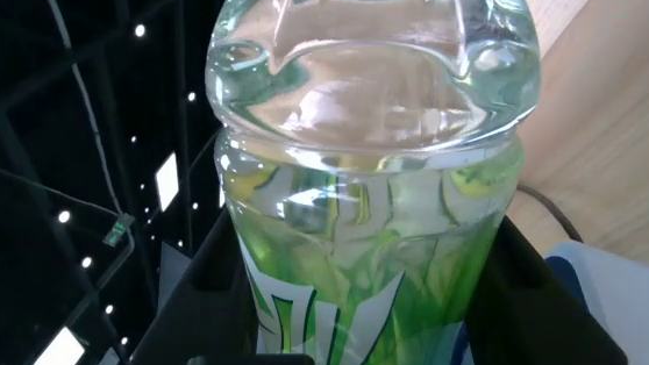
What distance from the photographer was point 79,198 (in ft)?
9.677

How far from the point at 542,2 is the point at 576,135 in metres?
0.131

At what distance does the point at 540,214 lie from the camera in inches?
11.60

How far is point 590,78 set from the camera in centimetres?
30.1

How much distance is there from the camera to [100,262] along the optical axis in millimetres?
3372

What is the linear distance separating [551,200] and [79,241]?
356.8 centimetres

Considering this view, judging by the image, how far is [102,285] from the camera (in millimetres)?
3479

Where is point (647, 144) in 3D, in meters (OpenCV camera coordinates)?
(0.188, -0.022, 0.218)

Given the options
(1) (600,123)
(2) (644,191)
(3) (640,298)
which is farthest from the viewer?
(1) (600,123)

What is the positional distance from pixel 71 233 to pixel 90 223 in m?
0.155

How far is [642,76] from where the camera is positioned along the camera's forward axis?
244 millimetres

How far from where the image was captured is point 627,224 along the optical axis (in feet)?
0.692

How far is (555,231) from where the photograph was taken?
0.266 meters

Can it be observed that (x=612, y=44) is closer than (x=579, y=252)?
No

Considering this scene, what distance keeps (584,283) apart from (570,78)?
0.908 ft

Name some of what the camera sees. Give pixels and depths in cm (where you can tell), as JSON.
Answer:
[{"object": "green-label bottle", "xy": [372, 202]}, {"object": "scanner", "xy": [644, 319], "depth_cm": 10.6}]

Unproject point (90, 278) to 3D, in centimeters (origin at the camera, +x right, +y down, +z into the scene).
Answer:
(-204.9, 84.2, 332.1)

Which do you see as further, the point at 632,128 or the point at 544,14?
the point at 544,14
